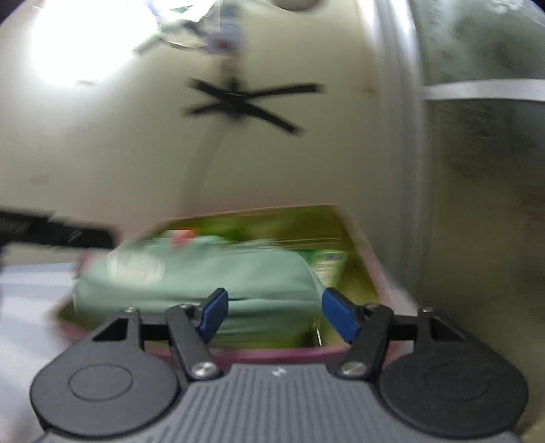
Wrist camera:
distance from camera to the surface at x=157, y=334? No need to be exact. 8 centimeters
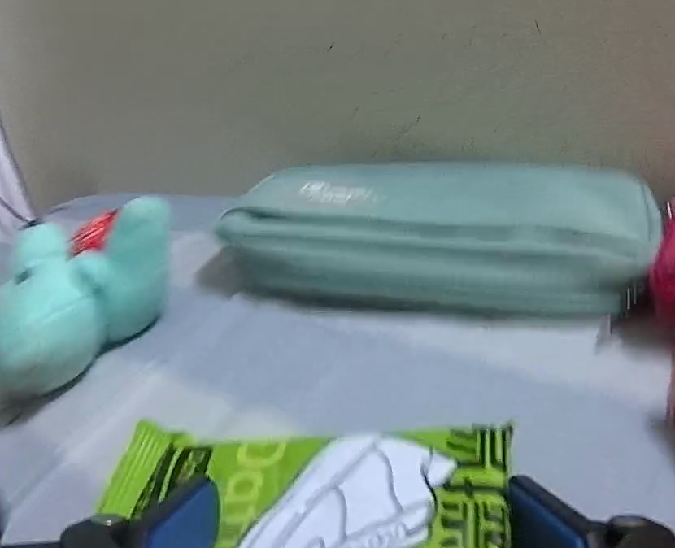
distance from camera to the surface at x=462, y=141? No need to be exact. 32 centimeters
